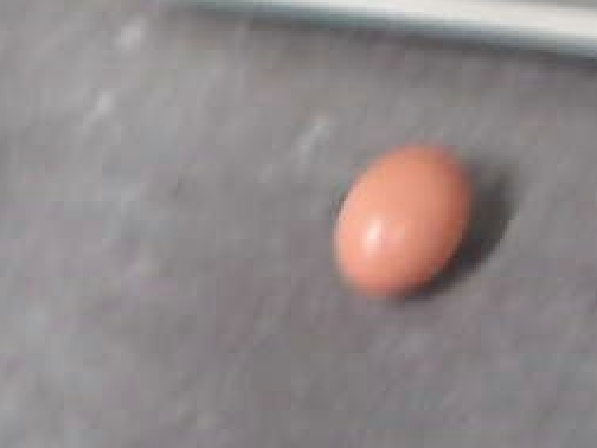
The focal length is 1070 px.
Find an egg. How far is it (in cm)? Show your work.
Pixel: (403, 224)
Opposite edges: (385, 298), (423, 146)
Apparent size = sqrt((423 - 385)**2 + (298 - 146)**2) = 157 px
True size ~ 5.6 cm
Distance from the camera = focal length * true size / apparent size = 1070 * 5.6 / 157 = 38.2 cm
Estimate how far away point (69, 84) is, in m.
0.55
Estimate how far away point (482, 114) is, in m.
0.42
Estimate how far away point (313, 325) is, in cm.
40.3
